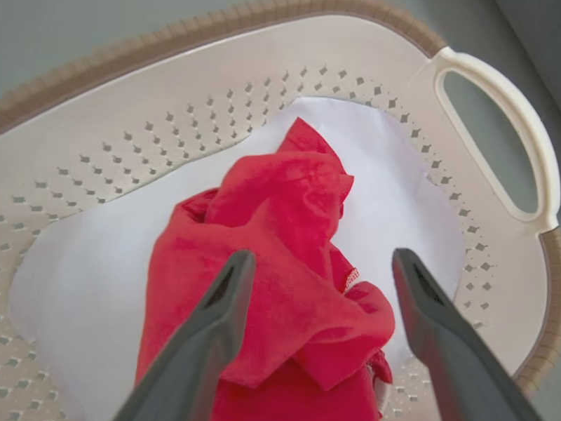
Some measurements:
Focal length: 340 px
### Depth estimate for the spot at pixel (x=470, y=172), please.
20.0 centimeters.

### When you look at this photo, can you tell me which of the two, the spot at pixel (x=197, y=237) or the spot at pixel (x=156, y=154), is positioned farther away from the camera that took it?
The spot at pixel (x=156, y=154).

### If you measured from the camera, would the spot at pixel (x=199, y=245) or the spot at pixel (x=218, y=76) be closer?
The spot at pixel (x=199, y=245).

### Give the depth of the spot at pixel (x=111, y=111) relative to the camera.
18.2 centimeters.

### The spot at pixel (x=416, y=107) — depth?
21.4 centimeters.

